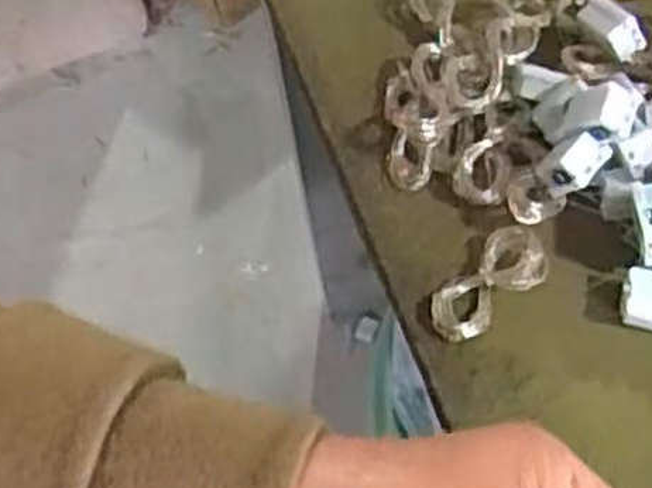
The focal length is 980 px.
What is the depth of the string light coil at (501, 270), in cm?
36.0
